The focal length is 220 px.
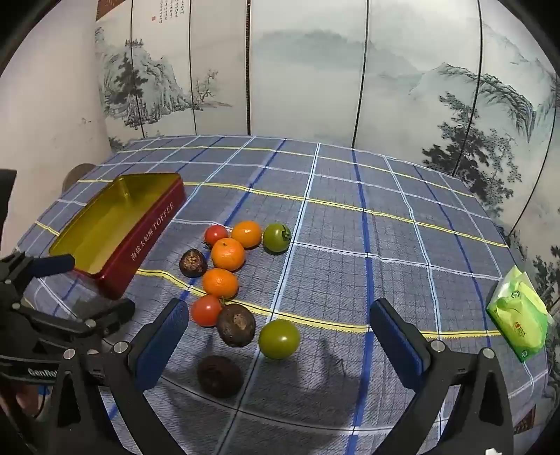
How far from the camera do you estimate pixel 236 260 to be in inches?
9.42

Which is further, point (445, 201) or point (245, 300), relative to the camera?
point (445, 201)

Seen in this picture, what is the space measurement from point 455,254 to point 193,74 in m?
1.414

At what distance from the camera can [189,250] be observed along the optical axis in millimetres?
248

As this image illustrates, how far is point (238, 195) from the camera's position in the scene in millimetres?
373

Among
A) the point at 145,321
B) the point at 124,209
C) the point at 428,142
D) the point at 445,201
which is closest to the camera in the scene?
the point at 145,321

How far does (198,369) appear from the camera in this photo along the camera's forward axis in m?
0.147

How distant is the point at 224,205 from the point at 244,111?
30.41 inches

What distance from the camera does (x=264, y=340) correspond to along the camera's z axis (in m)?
0.168

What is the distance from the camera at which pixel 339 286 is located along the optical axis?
23.9 cm

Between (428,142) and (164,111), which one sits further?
(164,111)

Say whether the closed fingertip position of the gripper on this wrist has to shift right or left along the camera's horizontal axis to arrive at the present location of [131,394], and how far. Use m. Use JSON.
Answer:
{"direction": "left", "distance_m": 0.046}

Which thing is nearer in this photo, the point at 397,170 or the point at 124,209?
the point at 124,209

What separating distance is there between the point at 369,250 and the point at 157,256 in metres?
0.293

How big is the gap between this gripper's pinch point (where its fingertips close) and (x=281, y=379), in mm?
97

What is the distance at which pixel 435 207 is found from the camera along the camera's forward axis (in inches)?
14.93

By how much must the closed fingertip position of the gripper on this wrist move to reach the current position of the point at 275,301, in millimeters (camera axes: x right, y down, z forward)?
(-4, 31, 94)

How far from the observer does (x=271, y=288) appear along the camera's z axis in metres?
0.234

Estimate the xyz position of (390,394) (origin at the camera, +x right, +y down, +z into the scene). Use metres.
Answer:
(0.106, 0.148, 0.143)

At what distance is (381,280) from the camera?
24.1 cm

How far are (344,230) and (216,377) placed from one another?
0.846ft

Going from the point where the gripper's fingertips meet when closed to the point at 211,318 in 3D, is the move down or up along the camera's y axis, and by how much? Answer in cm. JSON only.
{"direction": "down", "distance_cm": 3.9}

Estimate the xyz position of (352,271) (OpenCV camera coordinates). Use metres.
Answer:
(0.093, 0.042, 0.254)

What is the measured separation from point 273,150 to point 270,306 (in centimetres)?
44.1

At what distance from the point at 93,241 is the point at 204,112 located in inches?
41.71

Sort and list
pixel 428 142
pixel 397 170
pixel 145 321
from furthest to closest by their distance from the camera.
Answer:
pixel 428 142 > pixel 397 170 > pixel 145 321

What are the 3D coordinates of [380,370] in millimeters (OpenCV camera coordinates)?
(100, 129, 163)
